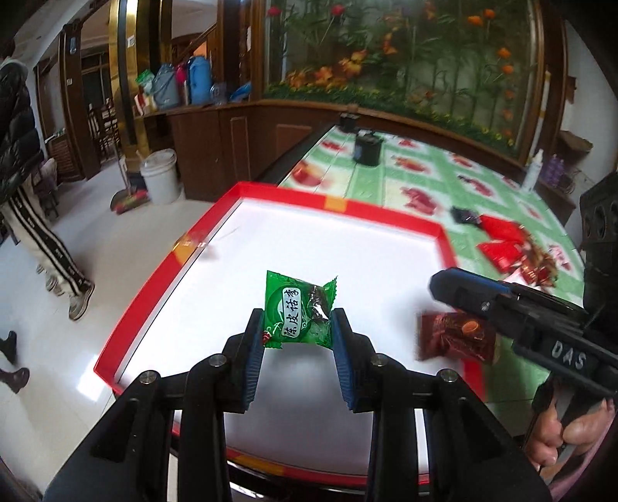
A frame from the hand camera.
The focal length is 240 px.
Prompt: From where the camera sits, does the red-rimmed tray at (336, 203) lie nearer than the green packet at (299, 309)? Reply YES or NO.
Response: NO

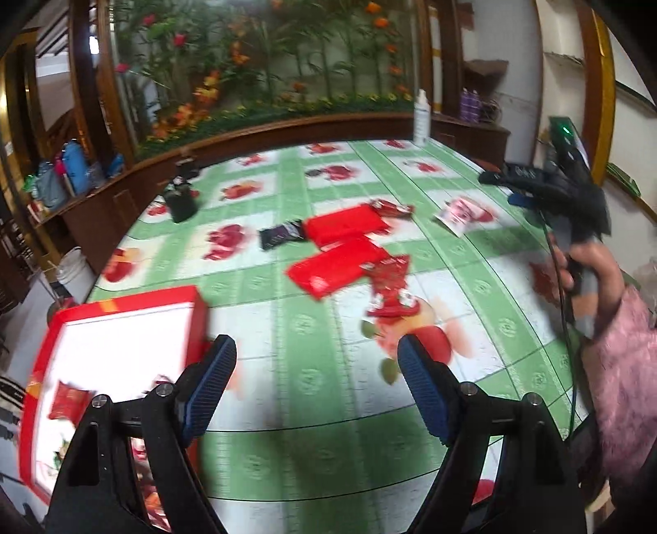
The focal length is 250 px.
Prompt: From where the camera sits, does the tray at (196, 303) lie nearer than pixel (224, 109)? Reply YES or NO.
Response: YES

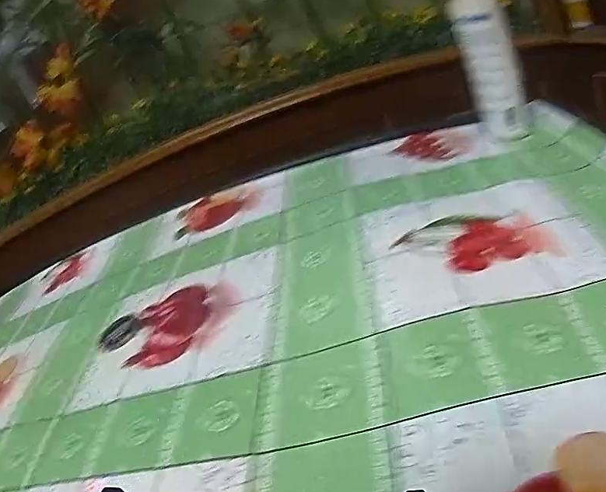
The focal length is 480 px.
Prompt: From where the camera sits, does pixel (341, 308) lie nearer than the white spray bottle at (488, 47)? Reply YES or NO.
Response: YES

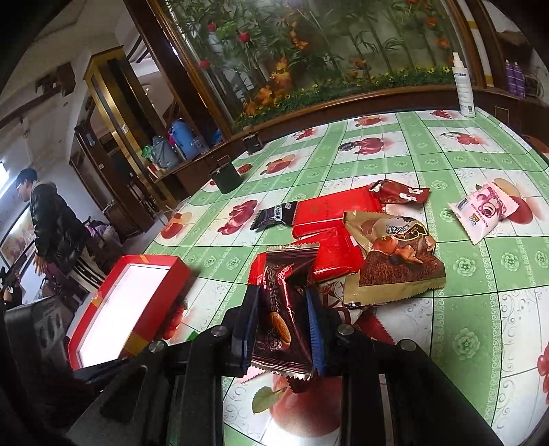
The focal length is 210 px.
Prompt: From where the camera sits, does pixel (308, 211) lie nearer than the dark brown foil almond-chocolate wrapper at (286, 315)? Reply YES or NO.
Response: NO

